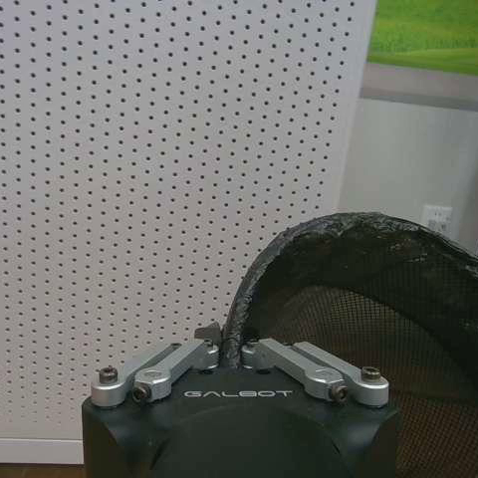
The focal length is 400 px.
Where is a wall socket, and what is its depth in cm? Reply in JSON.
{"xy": [435, 216], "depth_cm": 109.5}
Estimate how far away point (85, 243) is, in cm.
50.3
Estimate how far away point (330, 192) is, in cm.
51.5
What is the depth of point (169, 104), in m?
0.468
